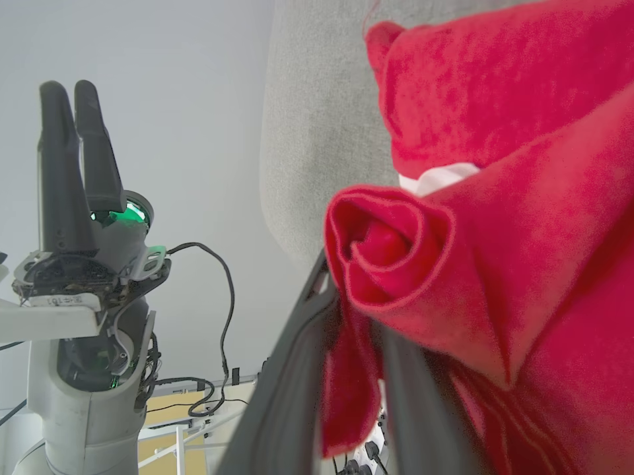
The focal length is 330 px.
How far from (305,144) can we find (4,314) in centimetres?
21.7

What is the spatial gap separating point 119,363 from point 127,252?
0.084 metres

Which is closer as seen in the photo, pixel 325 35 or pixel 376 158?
pixel 376 158

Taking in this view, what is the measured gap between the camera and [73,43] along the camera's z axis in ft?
1.763

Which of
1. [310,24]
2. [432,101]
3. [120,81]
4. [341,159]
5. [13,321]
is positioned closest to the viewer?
[432,101]

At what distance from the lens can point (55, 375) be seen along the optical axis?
0.226 metres

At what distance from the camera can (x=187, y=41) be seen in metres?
0.560

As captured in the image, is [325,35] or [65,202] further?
[325,35]

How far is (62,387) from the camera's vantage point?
8.97 inches

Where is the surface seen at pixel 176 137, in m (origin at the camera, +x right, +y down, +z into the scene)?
(-0.254, -0.182, 0.610)

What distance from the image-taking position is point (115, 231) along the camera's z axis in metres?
0.219

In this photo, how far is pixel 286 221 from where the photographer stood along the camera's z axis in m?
0.331

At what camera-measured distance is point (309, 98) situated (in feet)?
0.882

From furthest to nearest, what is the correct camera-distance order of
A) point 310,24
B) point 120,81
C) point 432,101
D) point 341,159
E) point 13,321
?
point 120,81, point 310,24, point 341,159, point 13,321, point 432,101

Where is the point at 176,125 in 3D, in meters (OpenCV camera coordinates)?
(-0.252, -0.203, 0.603)

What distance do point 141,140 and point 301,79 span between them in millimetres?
435

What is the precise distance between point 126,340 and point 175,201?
1.497 ft

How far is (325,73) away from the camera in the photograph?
0.242m

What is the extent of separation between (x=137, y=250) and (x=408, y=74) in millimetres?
195

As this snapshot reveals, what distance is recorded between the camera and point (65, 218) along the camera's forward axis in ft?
0.574

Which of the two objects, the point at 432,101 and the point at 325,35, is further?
the point at 325,35

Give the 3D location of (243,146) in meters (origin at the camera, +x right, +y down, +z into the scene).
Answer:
(-0.136, -0.171, 0.621)

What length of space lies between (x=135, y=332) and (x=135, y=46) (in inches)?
20.84
